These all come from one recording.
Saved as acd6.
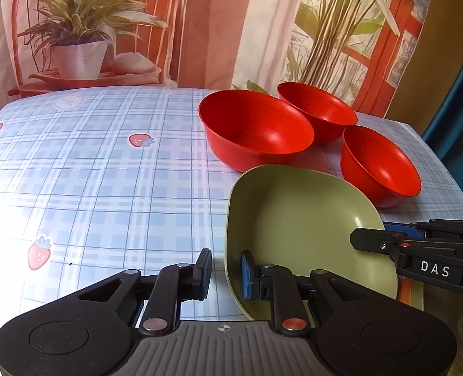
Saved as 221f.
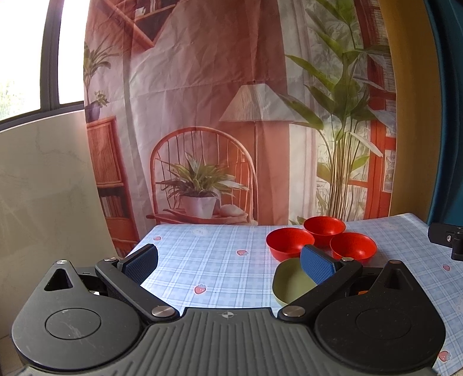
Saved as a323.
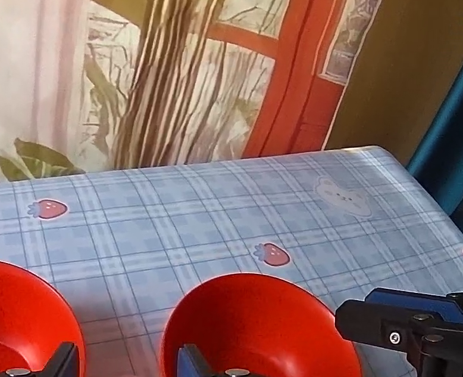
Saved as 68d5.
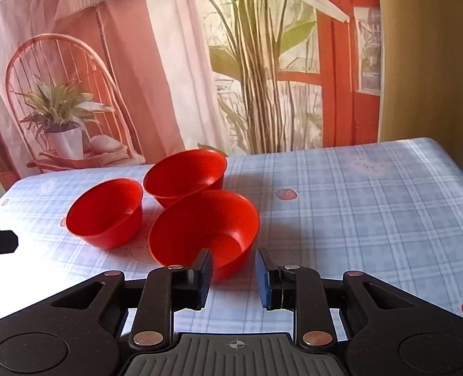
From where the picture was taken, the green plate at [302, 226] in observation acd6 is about 197 mm away.
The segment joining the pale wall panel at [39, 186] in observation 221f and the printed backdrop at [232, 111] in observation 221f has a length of 958 mm.
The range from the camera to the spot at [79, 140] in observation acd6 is 236 mm.
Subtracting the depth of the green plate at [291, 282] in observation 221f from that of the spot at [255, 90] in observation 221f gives 231 mm.
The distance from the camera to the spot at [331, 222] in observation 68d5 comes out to 335 mm.
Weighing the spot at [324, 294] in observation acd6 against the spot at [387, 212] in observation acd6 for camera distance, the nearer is the spot at [324, 294] in observation acd6.
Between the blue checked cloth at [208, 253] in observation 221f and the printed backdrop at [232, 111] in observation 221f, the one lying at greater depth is the printed backdrop.
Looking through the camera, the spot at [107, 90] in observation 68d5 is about 552 mm away.
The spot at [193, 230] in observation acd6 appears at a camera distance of 190 mm.
